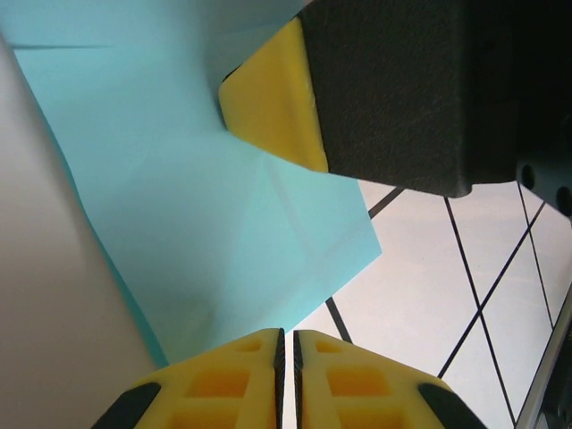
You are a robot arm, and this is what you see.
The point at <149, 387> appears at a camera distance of 62 millimetres.
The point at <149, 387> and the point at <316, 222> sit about 85 millimetres from each other.
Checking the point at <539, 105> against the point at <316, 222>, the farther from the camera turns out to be the point at <316, 222>.
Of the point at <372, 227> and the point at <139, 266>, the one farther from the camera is the point at <372, 227>.
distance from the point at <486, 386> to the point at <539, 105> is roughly 203 millimetres
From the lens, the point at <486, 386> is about 217 millimetres away.
